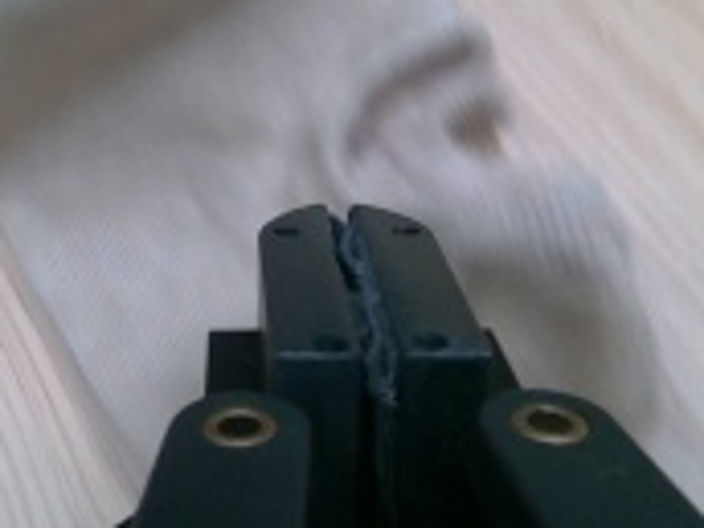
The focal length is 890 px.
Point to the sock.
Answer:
(214,34)

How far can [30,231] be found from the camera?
14.4 cm

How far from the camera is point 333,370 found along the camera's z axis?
71mm

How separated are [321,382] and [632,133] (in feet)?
0.344

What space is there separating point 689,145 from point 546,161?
0.080 feet

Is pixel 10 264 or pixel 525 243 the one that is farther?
pixel 10 264

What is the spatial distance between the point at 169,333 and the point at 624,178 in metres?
0.080

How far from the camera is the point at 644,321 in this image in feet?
0.469

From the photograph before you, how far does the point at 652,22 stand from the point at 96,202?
0.347ft

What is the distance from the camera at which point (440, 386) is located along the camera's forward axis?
0.071m

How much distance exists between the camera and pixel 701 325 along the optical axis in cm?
14.3

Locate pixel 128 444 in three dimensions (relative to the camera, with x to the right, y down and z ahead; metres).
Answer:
(-0.033, 0.027, 0.130)

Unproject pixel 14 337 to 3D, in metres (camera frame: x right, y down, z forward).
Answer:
(-0.055, 0.012, 0.141)

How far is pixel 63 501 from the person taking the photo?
13.1cm

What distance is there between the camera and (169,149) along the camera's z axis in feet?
0.437

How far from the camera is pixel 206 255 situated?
0.129 m
